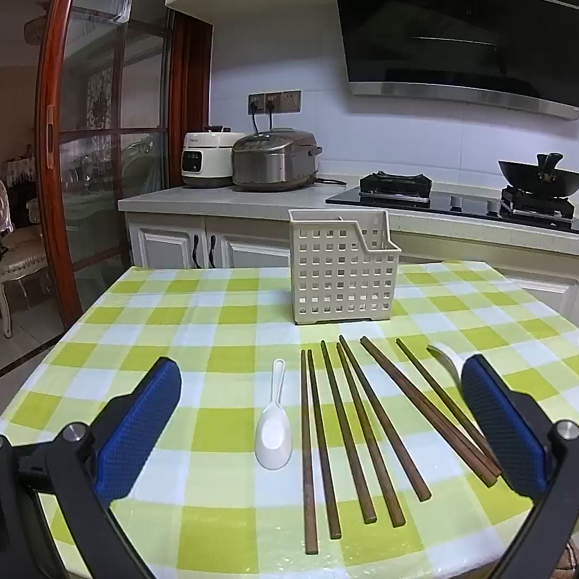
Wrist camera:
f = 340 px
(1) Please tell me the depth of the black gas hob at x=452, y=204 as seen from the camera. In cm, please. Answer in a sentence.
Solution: The depth is 82.6 cm.
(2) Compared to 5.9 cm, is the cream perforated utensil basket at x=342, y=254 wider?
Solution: Yep.
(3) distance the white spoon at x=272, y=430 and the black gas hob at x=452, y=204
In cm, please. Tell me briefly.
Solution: About 74.2 cm.
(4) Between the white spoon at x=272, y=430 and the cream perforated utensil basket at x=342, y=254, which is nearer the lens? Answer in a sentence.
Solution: The white spoon is nearer the lens.
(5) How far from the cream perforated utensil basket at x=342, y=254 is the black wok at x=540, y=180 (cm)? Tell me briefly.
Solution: About 72.6 cm.
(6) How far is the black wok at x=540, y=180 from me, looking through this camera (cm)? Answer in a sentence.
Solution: I'd say 79.3 cm.
